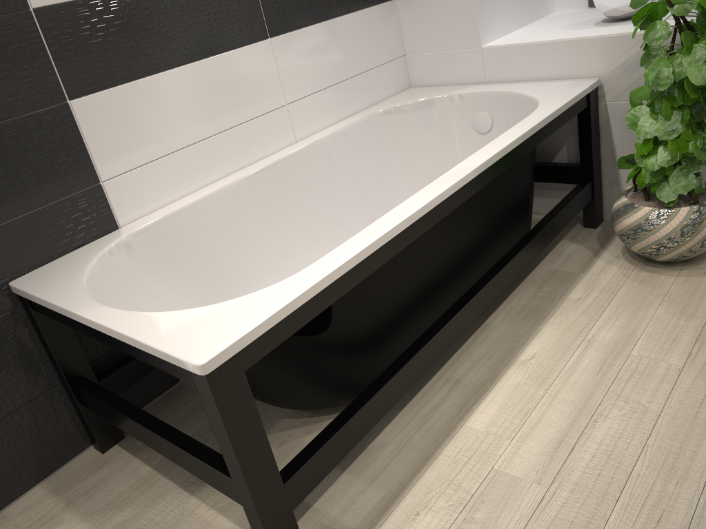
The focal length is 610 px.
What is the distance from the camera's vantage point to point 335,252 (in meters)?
1.57

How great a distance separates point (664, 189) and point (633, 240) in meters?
0.22

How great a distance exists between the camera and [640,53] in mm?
2485

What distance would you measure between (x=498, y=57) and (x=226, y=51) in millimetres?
1292

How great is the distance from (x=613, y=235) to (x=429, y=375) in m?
1.21

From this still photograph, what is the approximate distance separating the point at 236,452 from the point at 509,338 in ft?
3.98

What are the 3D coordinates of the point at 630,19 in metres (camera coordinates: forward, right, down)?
(2.74, 1.24, -1.01)

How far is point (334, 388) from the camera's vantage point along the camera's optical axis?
6.10 ft

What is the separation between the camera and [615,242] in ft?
8.82

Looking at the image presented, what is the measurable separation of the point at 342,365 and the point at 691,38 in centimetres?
164

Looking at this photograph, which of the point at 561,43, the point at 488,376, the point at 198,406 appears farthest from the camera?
the point at 561,43

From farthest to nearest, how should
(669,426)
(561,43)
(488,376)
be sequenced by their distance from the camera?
(561,43) → (488,376) → (669,426)

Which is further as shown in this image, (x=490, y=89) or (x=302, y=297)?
(x=490, y=89)

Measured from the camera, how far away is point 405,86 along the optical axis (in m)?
3.25

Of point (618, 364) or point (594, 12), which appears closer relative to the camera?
point (618, 364)

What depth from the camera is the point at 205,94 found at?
2325 mm

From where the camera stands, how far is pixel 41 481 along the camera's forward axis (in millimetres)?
2039

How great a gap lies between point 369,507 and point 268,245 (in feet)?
3.81

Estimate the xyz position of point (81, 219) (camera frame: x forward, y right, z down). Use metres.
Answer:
(2.02, -0.90, -0.08)

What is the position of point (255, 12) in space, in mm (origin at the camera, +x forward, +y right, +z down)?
(2451, -391, -933)

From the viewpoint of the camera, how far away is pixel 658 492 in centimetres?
152

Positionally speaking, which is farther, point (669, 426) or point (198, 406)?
point (198, 406)

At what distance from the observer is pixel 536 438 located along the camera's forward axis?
1762mm
